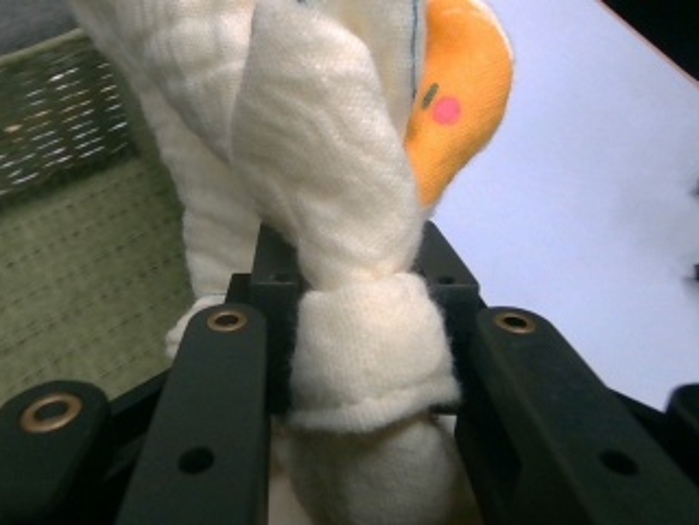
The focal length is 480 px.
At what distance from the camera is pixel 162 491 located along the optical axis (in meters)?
0.046

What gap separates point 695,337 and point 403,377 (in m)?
0.438

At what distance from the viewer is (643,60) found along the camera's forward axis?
0.537 metres

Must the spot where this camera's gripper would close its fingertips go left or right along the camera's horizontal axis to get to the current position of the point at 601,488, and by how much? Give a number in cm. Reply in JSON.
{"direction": "right", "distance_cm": 2.9}

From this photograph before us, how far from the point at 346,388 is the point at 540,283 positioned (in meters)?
0.365

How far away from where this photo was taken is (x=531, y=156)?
0.456 metres

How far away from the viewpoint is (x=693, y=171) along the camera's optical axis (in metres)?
0.484

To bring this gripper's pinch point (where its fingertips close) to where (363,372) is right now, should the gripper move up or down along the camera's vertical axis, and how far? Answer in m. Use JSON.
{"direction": "down", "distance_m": 0.022}

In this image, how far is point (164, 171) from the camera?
0.371 metres

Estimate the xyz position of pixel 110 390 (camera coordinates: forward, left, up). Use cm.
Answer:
(30.3, 15.9, -8.5)

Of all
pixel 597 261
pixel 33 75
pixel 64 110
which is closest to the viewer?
pixel 33 75

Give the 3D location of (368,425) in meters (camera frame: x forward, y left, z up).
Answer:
(0.075, -0.003, -0.026)

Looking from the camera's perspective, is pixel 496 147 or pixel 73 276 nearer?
pixel 73 276

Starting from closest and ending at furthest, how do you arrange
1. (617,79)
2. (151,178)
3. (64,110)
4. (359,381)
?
1. (359,381)
2. (64,110)
3. (151,178)
4. (617,79)

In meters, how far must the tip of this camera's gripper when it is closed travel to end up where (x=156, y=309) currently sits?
0.262

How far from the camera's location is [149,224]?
0.353 meters

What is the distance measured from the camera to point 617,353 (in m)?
0.395

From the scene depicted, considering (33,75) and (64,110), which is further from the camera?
(64,110)

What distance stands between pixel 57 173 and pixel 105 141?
4.6 centimetres

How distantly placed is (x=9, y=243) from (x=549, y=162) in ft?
1.508

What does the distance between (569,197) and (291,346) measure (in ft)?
1.392

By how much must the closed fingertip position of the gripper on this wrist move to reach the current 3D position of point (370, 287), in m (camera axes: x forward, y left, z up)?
(-0.026, -0.007, -0.009)

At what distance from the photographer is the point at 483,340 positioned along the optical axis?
0.249 feet

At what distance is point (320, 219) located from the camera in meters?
0.086

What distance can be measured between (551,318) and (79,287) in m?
0.363

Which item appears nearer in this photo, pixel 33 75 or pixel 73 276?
pixel 33 75

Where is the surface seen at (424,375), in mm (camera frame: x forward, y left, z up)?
(79, -12, -18)
